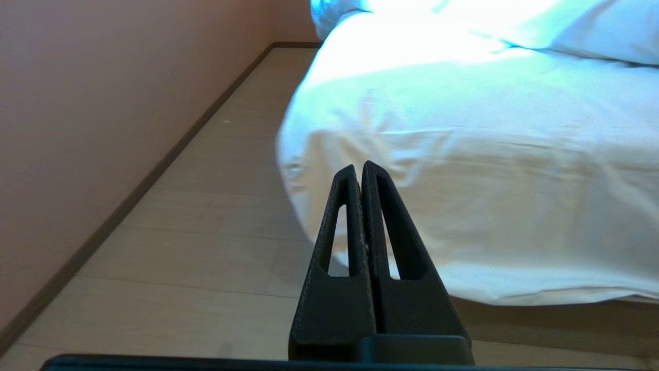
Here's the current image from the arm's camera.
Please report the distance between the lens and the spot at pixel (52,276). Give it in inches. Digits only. 34.9
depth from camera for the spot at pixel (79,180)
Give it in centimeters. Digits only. 95.4
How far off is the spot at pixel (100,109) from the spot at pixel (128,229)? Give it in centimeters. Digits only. 38.1
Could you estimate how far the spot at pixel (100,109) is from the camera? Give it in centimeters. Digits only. 100.8
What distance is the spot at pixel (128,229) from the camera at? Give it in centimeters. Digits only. 108.0
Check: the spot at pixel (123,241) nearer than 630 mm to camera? nope
